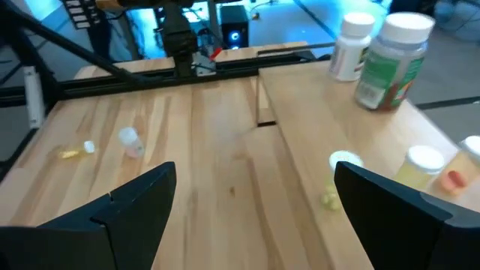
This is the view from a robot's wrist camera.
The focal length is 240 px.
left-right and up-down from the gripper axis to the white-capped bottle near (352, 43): right by 15 cm / up by 5 cm
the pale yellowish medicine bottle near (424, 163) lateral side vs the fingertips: right
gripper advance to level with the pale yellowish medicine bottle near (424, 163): 8 cm
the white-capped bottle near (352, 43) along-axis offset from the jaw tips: 27 cm
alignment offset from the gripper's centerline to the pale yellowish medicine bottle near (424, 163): right by 14 cm / down by 4 cm
